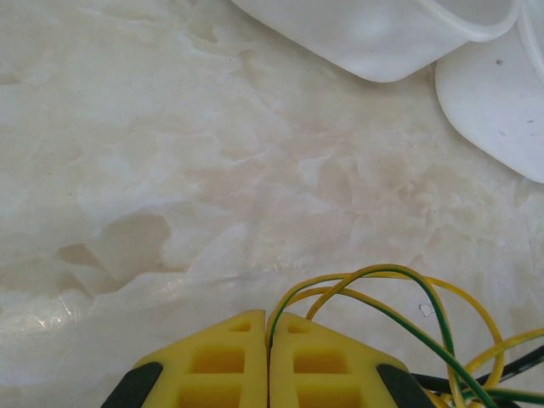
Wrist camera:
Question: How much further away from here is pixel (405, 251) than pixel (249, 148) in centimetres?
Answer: 2.8 centimetres

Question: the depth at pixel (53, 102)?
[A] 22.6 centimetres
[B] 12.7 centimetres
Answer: B

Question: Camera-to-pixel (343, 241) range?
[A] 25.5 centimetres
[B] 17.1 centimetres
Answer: B

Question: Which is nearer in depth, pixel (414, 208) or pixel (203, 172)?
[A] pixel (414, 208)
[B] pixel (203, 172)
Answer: B

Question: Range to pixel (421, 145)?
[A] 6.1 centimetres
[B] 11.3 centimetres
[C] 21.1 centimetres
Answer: C

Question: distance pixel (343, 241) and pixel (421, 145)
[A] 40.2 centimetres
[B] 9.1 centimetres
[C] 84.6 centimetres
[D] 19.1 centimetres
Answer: B

